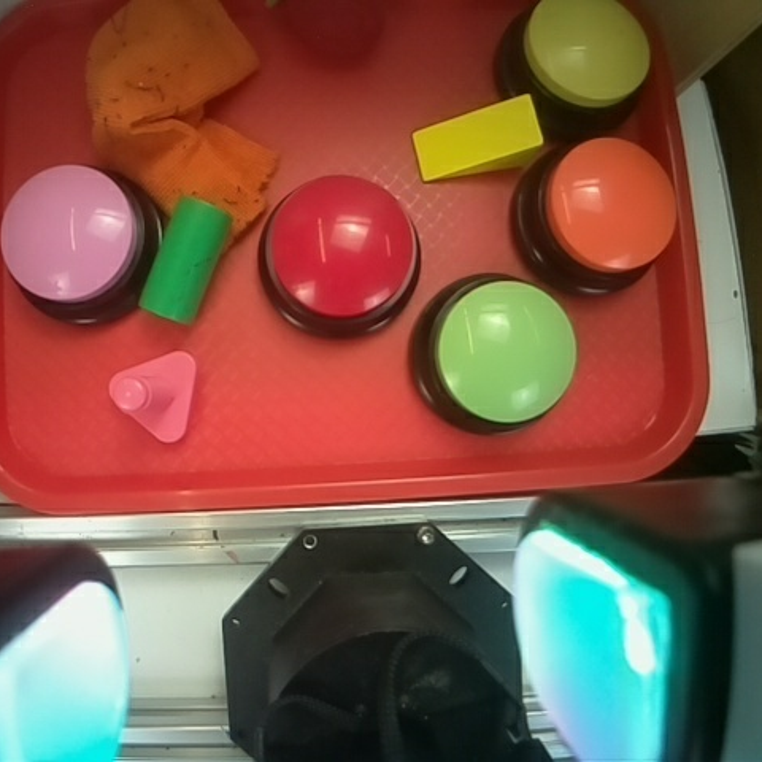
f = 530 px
(1) The green cylinder width (inches)? Digits only.
Solution: 1.1
(2) Give an estimate of the overall length of the green cylinder. Answer in inches. Digits only.
Solution: 2.5
(3) How much is the width of the red button at (340,251) (inches)? Digits only.
Solution: 3.2
(4) Distance of the large pale pink button at (75,238) relative to the red button at (340,251) (inches)? Digits only.
Solution: 5.3
(5) Estimate, in the real 3D scene, the distance from the green cylinder at (186,257) to the red tray at (321,451). Answer in inches. Digits only.
Solution: 5.0
(6) Report the depth value at the red tray. Answer in inches. Digits only.
Solution: 11.6
